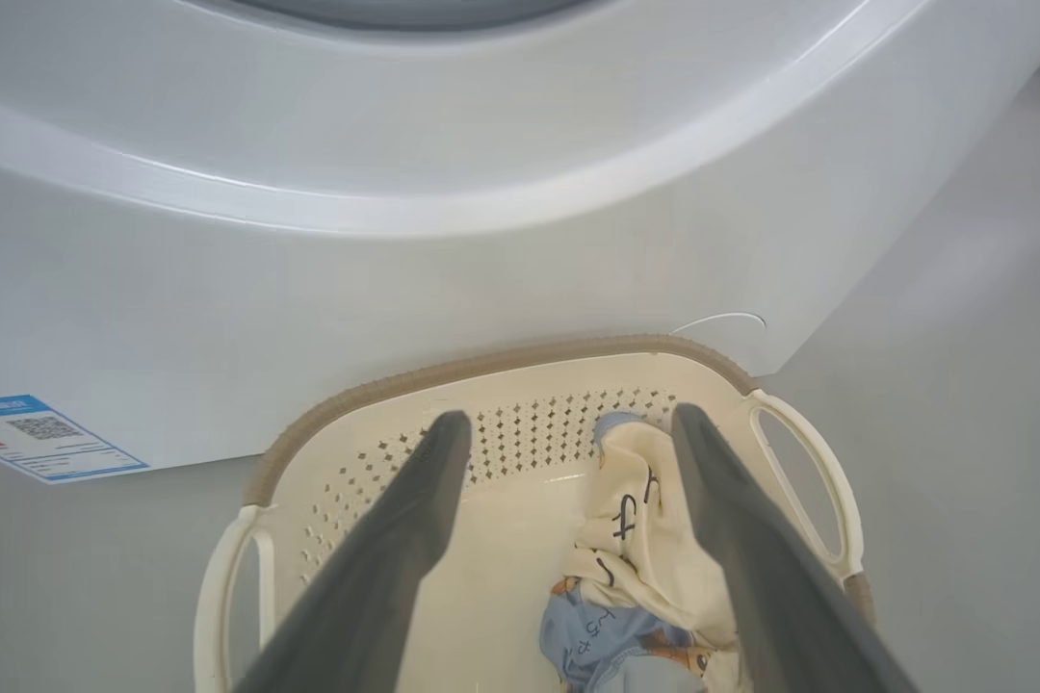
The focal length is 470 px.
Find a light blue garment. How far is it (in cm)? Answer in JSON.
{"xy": [590, 638], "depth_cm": 28.2}
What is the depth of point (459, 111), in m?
0.19
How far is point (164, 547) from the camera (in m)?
0.31
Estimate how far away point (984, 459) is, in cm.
43.2
